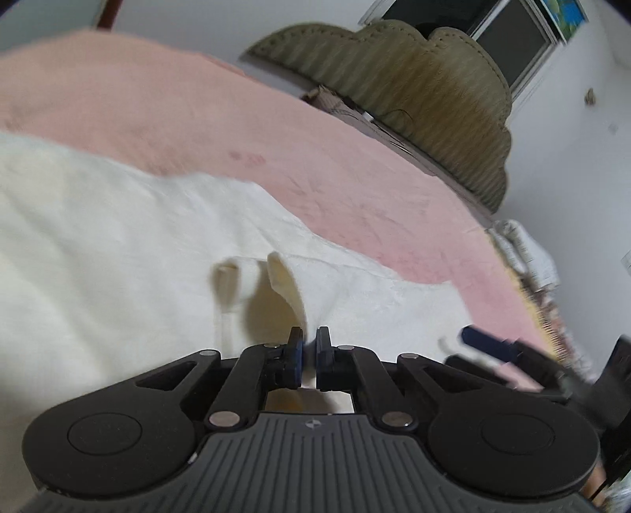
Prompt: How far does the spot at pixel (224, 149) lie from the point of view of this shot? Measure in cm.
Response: Estimated at 31.5 centimetres.

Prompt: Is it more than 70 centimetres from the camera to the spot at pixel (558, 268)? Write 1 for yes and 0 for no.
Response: 1

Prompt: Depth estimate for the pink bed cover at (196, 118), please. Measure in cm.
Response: 32.1 centimetres from the camera.

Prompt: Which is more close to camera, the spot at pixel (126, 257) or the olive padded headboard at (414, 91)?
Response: Going with the spot at pixel (126, 257).

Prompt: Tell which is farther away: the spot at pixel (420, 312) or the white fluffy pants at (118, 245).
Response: Looks like the spot at pixel (420, 312).

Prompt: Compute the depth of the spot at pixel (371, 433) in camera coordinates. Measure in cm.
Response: Looks like 5.8 centimetres.

